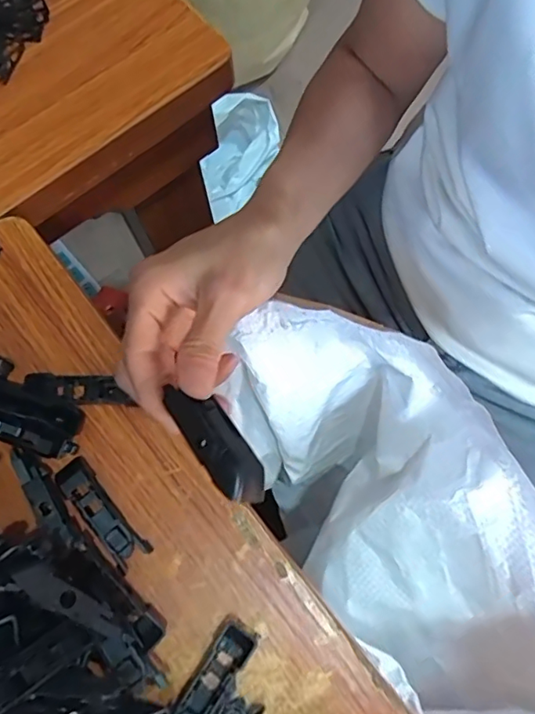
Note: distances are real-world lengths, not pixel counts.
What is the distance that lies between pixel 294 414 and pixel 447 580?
16.2 centimetres

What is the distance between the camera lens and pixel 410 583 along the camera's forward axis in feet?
1.368

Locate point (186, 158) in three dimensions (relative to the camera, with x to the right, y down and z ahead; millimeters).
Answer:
(-74, -182, 494)

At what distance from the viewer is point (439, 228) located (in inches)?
13.84

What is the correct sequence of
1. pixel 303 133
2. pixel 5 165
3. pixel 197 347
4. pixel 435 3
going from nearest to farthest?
pixel 197 347 → pixel 435 3 → pixel 303 133 → pixel 5 165

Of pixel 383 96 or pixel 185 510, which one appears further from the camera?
pixel 383 96

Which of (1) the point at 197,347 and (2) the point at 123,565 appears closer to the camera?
(1) the point at 197,347

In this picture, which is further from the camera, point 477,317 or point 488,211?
point 477,317

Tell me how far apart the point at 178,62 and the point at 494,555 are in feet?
1.387

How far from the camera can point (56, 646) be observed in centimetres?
26.0

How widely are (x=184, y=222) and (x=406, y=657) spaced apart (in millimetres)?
441

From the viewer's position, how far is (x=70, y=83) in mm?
401

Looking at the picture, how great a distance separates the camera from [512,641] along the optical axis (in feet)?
1.270

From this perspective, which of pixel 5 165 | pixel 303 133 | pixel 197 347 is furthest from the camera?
pixel 5 165

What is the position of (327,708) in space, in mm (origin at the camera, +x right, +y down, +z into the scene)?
(31, 178, 286)

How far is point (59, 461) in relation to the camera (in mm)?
320

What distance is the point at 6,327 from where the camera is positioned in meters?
0.347

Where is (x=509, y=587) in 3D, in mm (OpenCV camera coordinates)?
(166, 158, 385)

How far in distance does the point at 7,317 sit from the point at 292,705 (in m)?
0.279

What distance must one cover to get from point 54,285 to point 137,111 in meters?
0.144

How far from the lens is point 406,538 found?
0.415m

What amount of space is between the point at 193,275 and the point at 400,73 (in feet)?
0.688

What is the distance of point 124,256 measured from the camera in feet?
3.363
